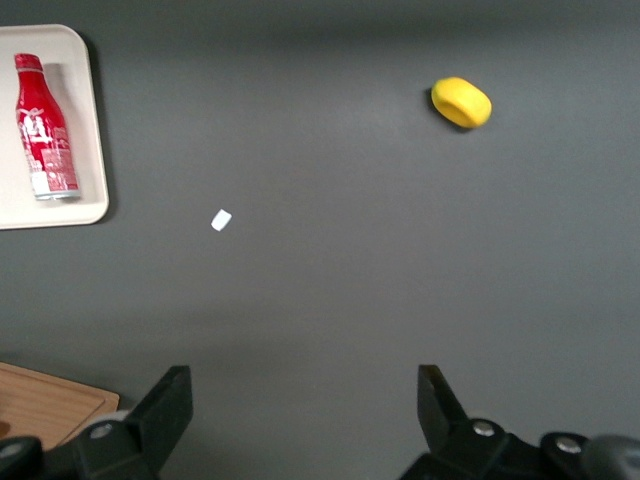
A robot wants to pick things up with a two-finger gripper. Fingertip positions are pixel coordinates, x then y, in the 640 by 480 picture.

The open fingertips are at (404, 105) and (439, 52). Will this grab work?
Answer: No

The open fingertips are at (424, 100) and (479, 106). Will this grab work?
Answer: No

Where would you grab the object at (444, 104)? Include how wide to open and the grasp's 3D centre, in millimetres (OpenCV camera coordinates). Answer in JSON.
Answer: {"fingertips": [[448, 132], [469, 76]], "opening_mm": 80, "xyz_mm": [187, -189, 533]}

